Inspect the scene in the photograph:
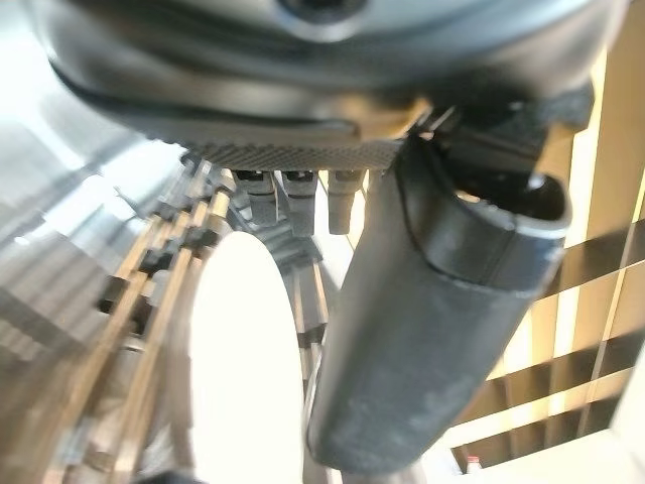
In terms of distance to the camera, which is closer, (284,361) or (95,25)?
(95,25)

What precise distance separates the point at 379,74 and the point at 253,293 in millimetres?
270

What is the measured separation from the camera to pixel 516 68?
0.042 metres

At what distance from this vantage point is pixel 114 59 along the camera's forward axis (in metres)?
0.047

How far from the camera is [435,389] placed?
0.063 metres

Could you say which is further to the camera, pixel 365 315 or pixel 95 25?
pixel 365 315

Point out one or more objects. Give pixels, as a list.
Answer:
- plate (247,363)

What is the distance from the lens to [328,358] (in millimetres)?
78

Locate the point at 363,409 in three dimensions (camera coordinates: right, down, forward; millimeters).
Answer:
(6, 35, 71)

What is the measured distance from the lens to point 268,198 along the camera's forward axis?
13.9 cm

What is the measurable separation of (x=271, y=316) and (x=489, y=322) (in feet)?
0.927

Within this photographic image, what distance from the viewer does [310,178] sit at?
127 mm

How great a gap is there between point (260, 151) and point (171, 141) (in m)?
0.019

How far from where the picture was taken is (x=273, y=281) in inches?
12.35

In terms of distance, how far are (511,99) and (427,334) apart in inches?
1.57

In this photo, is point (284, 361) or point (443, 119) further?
point (284, 361)

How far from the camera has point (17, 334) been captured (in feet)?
0.846

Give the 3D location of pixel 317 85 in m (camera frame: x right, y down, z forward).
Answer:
(-0.003, -0.026, 0.046)
